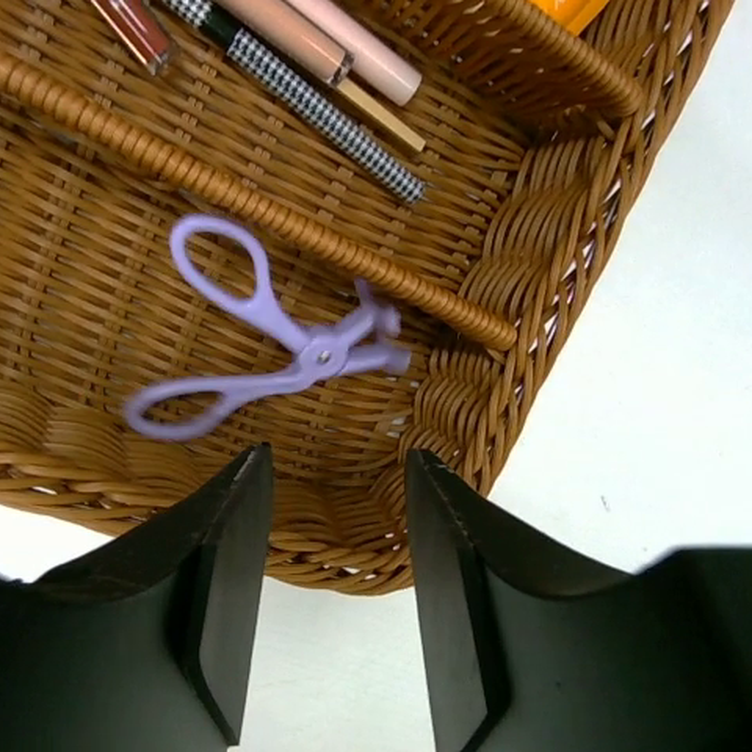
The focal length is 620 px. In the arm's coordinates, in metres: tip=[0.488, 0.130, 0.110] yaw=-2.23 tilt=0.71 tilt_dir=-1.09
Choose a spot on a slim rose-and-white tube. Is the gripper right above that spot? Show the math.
Slim rose-and-white tube: at (378, 63)
Where the gripper would land: (263, 385)
Error right in the image ≈ 0.042 m
Error up in the image ≈ 0.111 m
Image right, in the arm's axes = (cos(yaw), sin(yaw)) = (cos(-2.23), sin(-2.23)) = (-0.612, -0.790)
Image up, in the arm's axes = (-sin(yaw), cos(yaw)) = (0.790, -0.612)
Move = error right × image right + error up × image up = 0.042 × (-0.612, -0.790) + 0.111 × (0.790, -0.612) = (0.062, -0.101) m
Goal = tip + move = (0.488, 0.130) + (0.062, -0.101) = (0.550, 0.029) m
Length of the move = √(0.062² + (-0.101)²) = 0.119 m
Lined up (within 0.02 m)? 0.119 ≥ 0.02, so no
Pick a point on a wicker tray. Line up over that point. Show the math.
Wicker tray: at (22, 171)
Where the gripper would land: (263, 385)
Error right in the image ≈ -0.074 m
Error up in the image ≈ 0.074 m
Image right, in the arm's axes = (cos(yaw), sin(yaw)) = (cos(-2.23), sin(-2.23)) = (-0.612, -0.790)
Image up, in the arm's axes = (-sin(yaw), cos(yaw)) = (0.790, -0.612)
Move = error right × image right + error up × image up = -0.074 × (-0.612, -0.790) + 0.074 × (0.790, -0.612) = (0.104, 0.013) m
Goal = tip + move = (0.488, 0.130) + (0.104, 0.013) = (0.592, 0.143) m
Length of the move = √(0.104² + 0.013²) = 0.105 m
Lined up already (within 0.02 m)? 0.105 ≥ 0.02, so no
